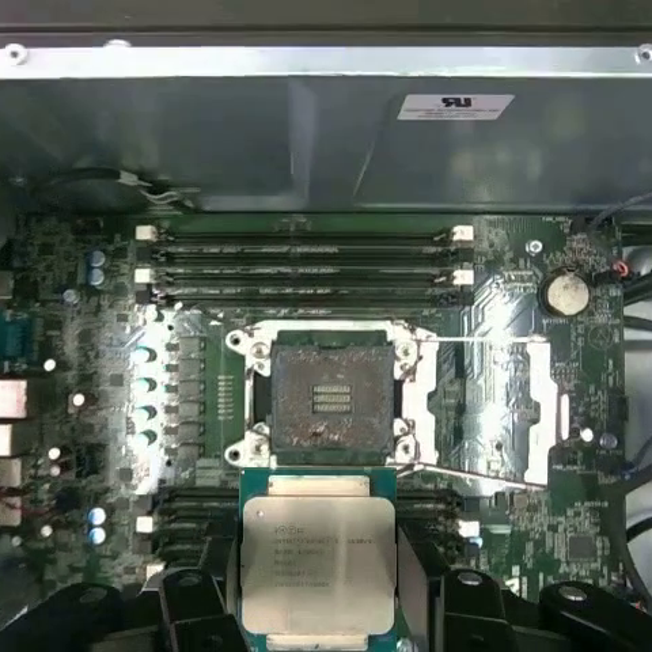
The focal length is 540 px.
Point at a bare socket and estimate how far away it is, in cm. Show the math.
Pixel: (325, 397)
Edge pixels: (245, 393), (431, 393)
Apparent span = 431 − 245 = 186 px
Physical span ≈ 8.9 cm
Distance from the camera = focal length × physical span / apparent span = 540 × 8.9 / 186 = 25.8 cm
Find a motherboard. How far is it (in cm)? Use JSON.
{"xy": [519, 260], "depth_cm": 26.5}
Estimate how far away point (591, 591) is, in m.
0.106
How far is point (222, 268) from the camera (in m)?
0.266
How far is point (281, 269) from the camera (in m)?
0.266
